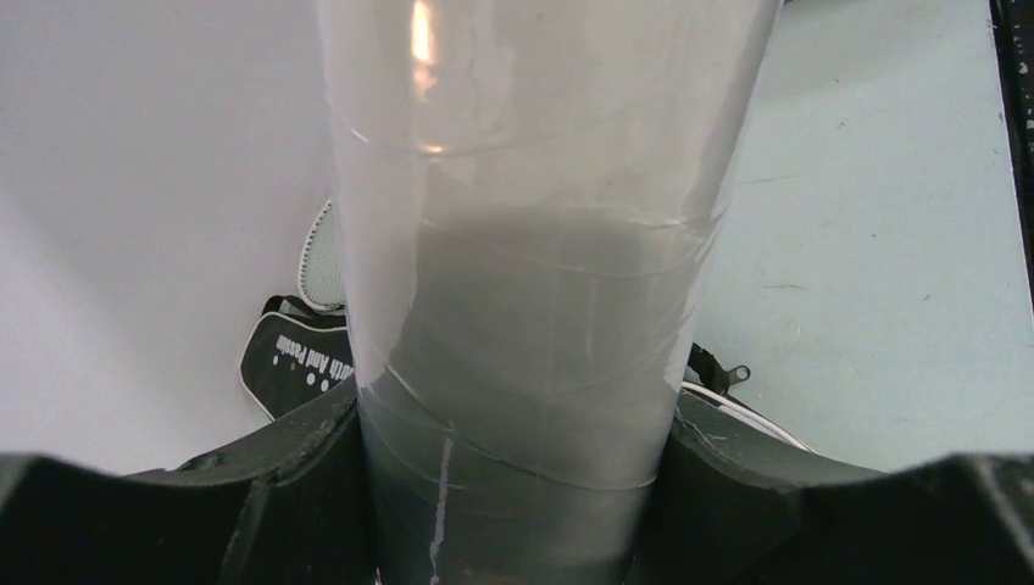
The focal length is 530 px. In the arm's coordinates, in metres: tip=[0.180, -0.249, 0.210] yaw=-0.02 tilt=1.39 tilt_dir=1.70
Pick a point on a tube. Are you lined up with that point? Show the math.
Tube: pixel (524, 244)
Going straight down, the gripper lands at: (740, 447)
Offset right in the image ≈ 0.060 m (measured in the arm's xy plane; from this camera angle, the point appears left of the landing spot)
Offset up in the image ≈ -0.019 m (measured in the arm's xy plane; from this camera angle, the point appears above the landing spot)
Image right, in the arm's axes = (cos(yaw), sin(yaw)) = (cos(-0.02), sin(-0.02)) = (1.000, -0.020)
Image up, in the arm's axes = (-sin(yaw), cos(yaw)) = (0.020, 1.000)
Move = offset right × image right + offset up × image up = 0.060 × (1.000, -0.020) + (-0.019) × (0.020, 1.000) = (0.060, -0.020) m
New position = tip + move = (0.180, -0.249) + (0.060, -0.020) = (0.240, -0.269) m
Distance to move = √(0.060² + (-0.020)²) = 0.063 m
Lined up (within 0.02 m)? 0.063 ≥ 0.02, so no
